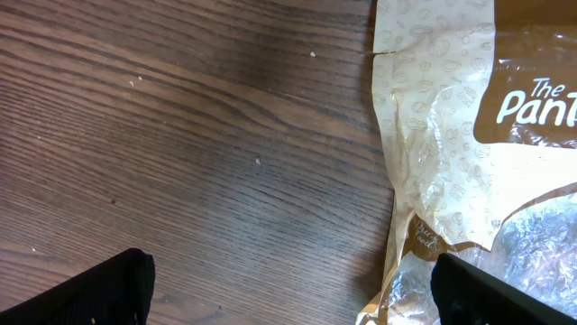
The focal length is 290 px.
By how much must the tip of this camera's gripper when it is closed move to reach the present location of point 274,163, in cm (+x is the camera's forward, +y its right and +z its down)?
(7.0, -0.7, -3.3)

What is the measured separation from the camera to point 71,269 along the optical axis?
22.2cm

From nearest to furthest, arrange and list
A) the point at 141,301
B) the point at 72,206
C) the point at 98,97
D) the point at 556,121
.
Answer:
1. the point at 141,301
2. the point at 556,121
3. the point at 98,97
4. the point at 72,206

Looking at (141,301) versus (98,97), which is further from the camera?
(98,97)

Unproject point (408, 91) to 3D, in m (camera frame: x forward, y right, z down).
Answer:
(0.120, 0.049, -0.030)

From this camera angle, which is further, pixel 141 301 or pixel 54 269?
pixel 54 269

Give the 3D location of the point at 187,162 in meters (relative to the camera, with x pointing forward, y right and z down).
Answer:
(0.173, -0.060, 0.000)

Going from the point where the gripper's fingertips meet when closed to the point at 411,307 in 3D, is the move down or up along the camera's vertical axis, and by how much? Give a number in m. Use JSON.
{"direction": "down", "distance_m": 0.043}

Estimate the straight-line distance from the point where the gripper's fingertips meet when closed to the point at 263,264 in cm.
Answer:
10.4

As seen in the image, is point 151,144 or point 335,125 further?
point 151,144

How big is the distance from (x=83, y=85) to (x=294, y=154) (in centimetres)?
12.6

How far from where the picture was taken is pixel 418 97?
4.63 inches

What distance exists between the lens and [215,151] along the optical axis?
167mm

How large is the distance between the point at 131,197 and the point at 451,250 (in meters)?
0.185

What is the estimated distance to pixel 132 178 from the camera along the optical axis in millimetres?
183

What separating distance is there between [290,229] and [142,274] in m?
0.098

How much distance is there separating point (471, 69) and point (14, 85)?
24.0 centimetres

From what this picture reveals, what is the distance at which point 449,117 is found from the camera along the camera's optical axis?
0.117 metres

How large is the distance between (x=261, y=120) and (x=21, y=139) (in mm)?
159

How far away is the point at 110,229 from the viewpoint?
0.201m

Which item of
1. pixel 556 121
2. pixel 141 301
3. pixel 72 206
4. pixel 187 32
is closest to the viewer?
pixel 141 301

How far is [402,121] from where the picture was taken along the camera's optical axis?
12.3 centimetres

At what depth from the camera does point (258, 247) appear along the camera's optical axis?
18.8cm

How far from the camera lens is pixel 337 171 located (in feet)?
0.527

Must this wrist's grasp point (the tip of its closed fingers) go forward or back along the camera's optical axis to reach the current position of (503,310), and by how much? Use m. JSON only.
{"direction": "back", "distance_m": 0.030}

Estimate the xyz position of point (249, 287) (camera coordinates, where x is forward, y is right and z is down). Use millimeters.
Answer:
(201, -27, 85)

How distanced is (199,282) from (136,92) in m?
0.133
